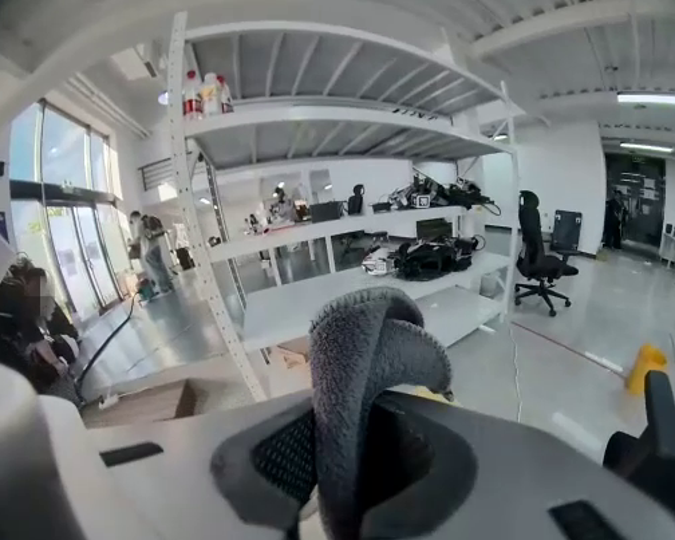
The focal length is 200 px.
Would pixel x=413, y=110 be farther from the viewpoint than pixel x=190, y=403? Return JSON.
=> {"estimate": true}
How far does pixel x=433, y=374 lie from the point of view of this shot, in cm? Return JSON.
=> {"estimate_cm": 8.8}
Estimate the distance between the camera and pixel x=398, y=203. Report lengths in cm. Return JSON.
=> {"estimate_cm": 110.6}
If I'm looking through this camera, how far away is pixel x=399, y=160, in cm? Return JSON.
=> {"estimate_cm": 145.9}
Tell me the distance from the viewpoint to pixel x=181, y=371. Report lengths in cm. Return JSON.
=> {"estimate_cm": 118.4}
Would pixel x=415, y=121 be more than 60 cm from the camera in this shot? Return JSON.
=> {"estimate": true}
what is distance between pixel x=415, y=121 and pixel x=433, y=374
Report lengths in cm. Return JSON.
=> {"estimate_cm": 104.7}
